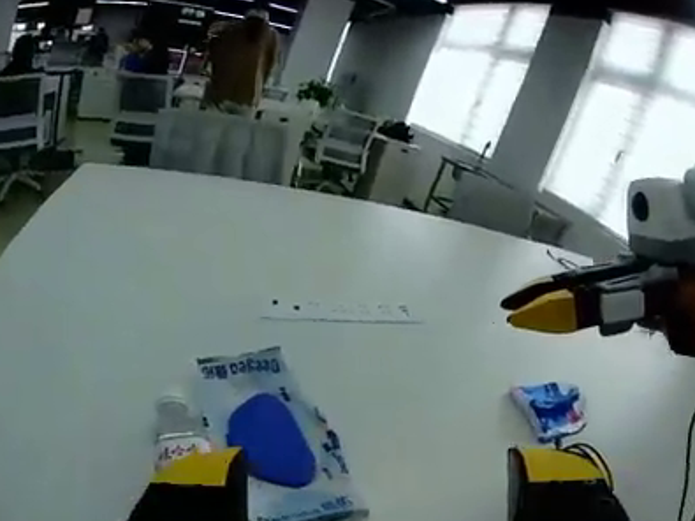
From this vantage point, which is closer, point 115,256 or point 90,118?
point 115,256

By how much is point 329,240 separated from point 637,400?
791mm

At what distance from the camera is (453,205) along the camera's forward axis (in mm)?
1720

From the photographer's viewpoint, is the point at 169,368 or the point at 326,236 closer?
the point at 169,368

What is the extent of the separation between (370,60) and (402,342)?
611.6 centimetres

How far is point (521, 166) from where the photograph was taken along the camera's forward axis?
2.856 meters

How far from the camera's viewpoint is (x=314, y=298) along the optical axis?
1.936 ft

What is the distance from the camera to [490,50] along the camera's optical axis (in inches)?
130.60

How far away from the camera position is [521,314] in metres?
0.235

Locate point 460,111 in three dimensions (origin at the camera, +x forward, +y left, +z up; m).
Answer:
(3.726, -1.205, 1.662)

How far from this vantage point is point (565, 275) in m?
0.257

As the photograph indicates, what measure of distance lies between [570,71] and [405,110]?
8.126 ft

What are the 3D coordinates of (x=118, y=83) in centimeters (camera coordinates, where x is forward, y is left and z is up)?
(209.4, 167.8, 130.7)

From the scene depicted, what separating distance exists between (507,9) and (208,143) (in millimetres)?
3786

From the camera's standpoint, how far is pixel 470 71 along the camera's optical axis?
3.595m

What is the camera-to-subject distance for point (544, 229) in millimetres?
2399

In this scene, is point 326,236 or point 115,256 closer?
point 115,256
